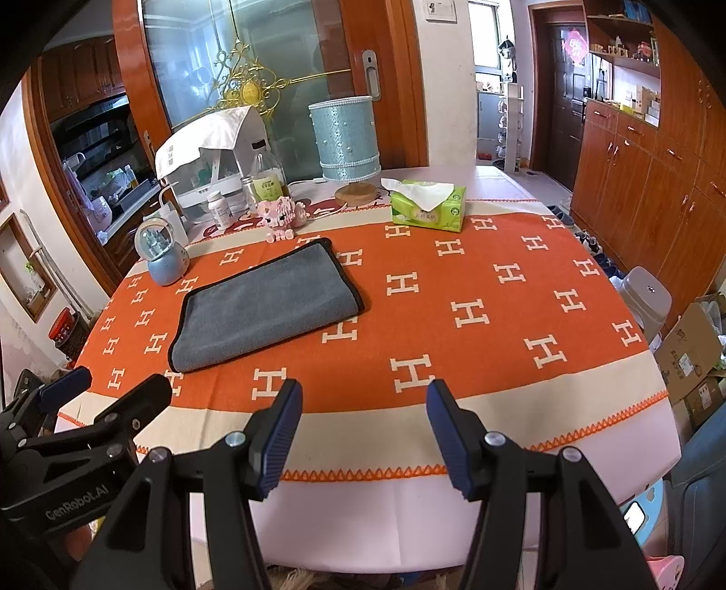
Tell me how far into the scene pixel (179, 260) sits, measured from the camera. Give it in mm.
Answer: Roughly 500 mm.
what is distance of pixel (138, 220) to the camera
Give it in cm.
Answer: 127.5 cm.
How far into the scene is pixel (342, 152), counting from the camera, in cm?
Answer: 50.0 cm from the camera.
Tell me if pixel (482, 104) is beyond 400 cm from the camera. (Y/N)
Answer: N
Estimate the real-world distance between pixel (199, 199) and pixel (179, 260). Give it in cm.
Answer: 25.4 cm or so.
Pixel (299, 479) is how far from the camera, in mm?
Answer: Maybe 240 mm.
